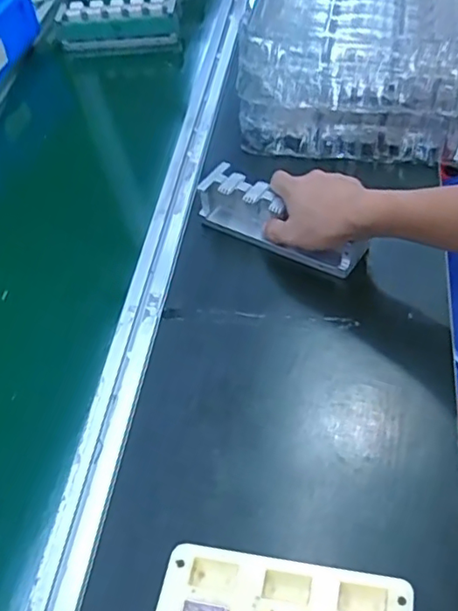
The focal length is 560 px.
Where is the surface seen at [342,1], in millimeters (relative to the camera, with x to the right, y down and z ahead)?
(141, -352, 778)

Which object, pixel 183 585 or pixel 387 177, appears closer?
pixel 183 585

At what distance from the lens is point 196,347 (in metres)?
0.56

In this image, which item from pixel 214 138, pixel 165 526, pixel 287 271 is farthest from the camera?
pixel 214 138

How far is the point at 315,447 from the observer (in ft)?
1.54

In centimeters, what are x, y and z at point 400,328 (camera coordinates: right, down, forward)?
(17.3, 2.7, 56.0)

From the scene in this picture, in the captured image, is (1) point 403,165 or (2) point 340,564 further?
(1) point 403,165

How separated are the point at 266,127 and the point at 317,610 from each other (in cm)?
59.5

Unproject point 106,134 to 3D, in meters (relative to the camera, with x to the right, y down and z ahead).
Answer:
(-0.257, -0.340, 1.325)

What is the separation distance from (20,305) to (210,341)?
72.8cm

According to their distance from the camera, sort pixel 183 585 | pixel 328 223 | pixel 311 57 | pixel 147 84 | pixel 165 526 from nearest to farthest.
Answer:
pixel 183 585 < pixel 165 526 < pixel 328 223 < pixel 311 57 < pixel 147 84

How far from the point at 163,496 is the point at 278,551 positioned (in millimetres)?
108

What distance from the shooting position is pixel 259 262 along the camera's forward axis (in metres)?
0.64

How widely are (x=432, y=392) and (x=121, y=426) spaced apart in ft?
0.94

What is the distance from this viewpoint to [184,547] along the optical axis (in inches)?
15.43

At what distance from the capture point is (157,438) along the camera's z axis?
49.2cm

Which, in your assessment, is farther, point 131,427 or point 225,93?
point 225,93

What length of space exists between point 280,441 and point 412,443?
116 millimetres

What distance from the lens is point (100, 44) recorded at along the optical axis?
3.419ft

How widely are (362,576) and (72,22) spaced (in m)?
0.98

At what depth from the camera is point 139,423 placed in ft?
1.65

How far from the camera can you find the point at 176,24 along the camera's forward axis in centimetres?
104.2

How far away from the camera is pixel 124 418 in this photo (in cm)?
51.0
